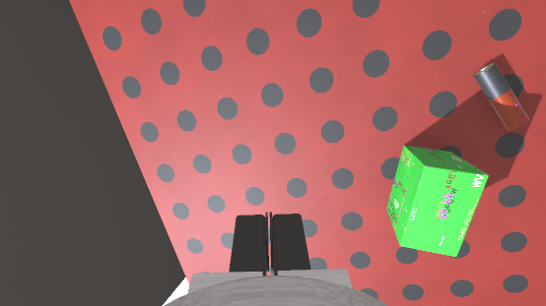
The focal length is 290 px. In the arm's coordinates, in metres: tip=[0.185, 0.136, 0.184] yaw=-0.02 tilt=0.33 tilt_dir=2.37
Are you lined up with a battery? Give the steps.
Battery: pixel (501, 96)
Where the gripper would land: (315, 139)
Error right in the picture ≈ 0.173 m
Error up in the picture ≈ 0.047 m
Picture right, in the arm's axes = (cos(yaw), sin(yaw)) = (cos(-0.02), sin(-0.02)) = (1.000, -0.020)
Picture up, in the arm's axes = (-sin(yaw), cos(yaw)) = (0.020, 1.000)
Move = error right × picture right + error up × picture up = 0.173 × (1.000, -0.020) + 0.047 × (0.020, 1.000) = (0.174, 0.044) m
Target = tip + move = (0.185, 0.136) + (0.174, 0.044) = (0.359, 0.180) m
Distance to move = √(0.174² + 0.044²) = 0.179 m
Lined up (within 0.02 m)? 0.179 ≥ 0.02, so no
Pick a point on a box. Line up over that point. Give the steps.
Box: pixel (434, 199)
Where the gripper would land: (315, 139)
Error right in the picture ≈ 0.110 m
Error up in the picture ≈ -0.031 m
Picture right, in the arm's axes = (cos(yaw), sin(yaw)) = (cos(-0.02), sin(-0.02)) = (1.000, -0.020)
Picture up, in the arm's axes = (-sin(yaw), cos(yaw)) = (0.020, 1.000)
Move = error right × picture right + error up × picture up = 0.110 × (1.000, -0.020) + (-0.031) × (0.020, 1.000) = (0.109, -0.033) m
Target = tip + move = (0.185, 0.136) + (0.109, -0.033) = (0.294, 0.103) m
Distance to move = √(0.109² + (-0.033)²) = 0.114 m
Already lined up (within 0.02 m)? 0.114 ≥ 0.02, so no
